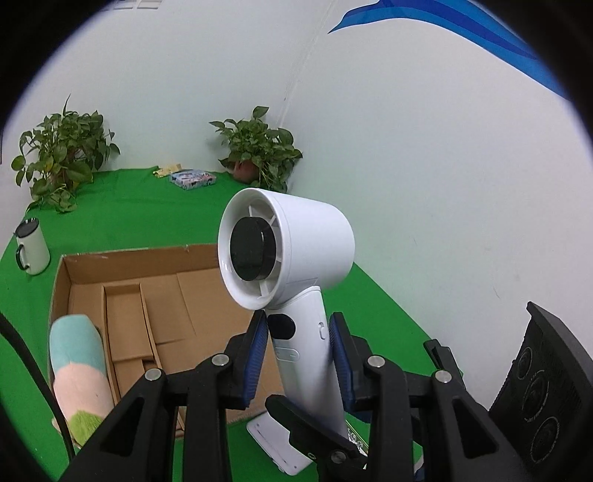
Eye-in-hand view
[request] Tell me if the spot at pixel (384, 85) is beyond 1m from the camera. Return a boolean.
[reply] false
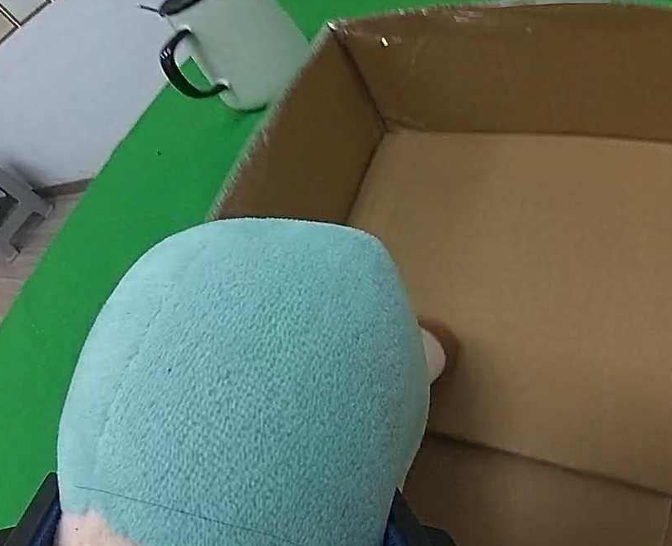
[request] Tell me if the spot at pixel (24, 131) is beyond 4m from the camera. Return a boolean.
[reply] false
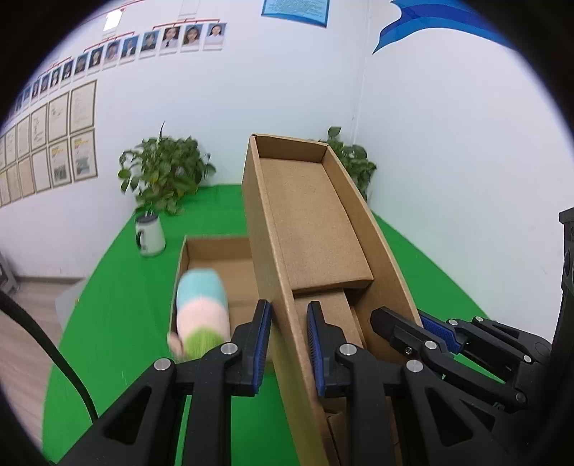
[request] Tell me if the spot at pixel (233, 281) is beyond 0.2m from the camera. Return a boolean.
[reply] true
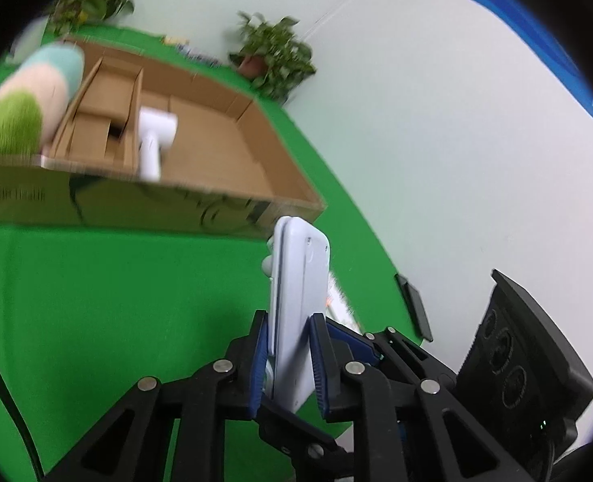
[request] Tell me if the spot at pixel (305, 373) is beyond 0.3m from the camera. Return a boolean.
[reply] false
